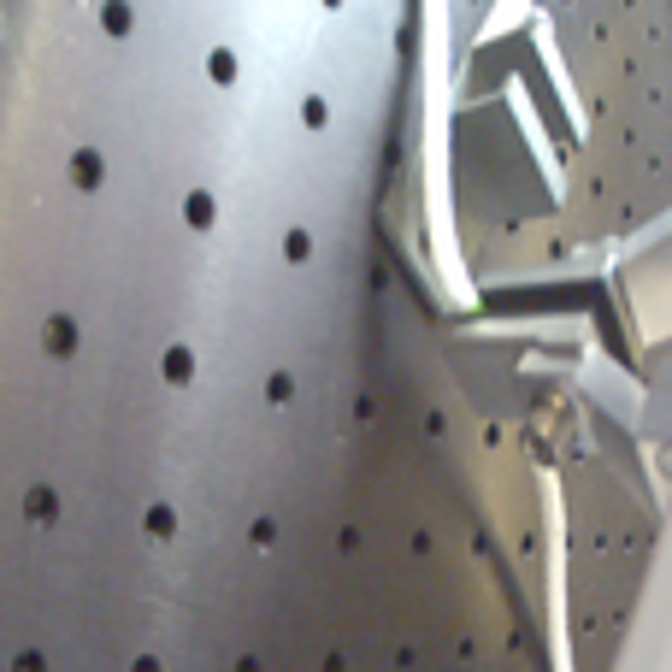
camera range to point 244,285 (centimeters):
13.0
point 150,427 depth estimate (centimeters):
11.8
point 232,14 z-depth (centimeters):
12.6
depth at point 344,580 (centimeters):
14.6
